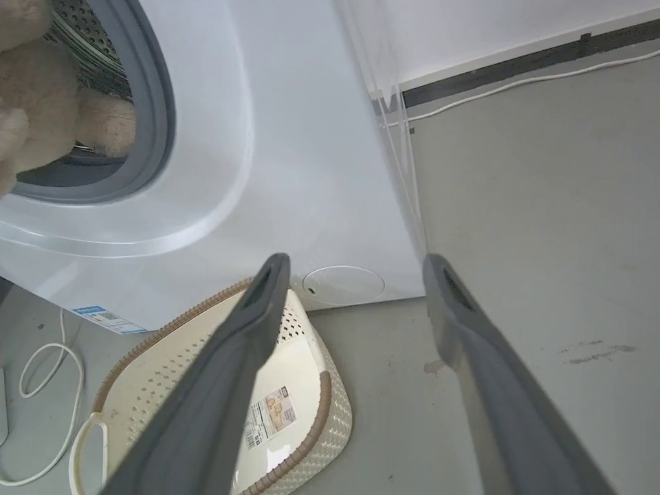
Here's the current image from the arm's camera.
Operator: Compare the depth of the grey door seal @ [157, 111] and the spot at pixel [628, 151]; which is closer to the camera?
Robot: The grey door seal @ [157, 111]
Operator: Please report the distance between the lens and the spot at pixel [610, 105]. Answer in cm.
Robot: Approx. 58.2 cm
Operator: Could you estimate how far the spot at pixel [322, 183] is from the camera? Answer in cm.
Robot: Approx. 31.4 cm
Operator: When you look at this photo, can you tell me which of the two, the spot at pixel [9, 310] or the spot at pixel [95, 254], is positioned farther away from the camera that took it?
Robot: The spot at pixel [9, 310]
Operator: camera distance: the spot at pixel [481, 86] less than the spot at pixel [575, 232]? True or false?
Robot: False
